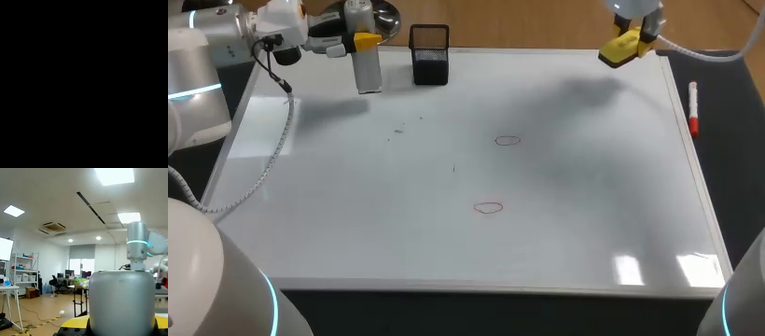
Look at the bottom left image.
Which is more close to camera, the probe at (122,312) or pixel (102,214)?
The probe at (122,312).
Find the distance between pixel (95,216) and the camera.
3.4 meters.
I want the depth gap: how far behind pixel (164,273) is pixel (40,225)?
2.8 meters.
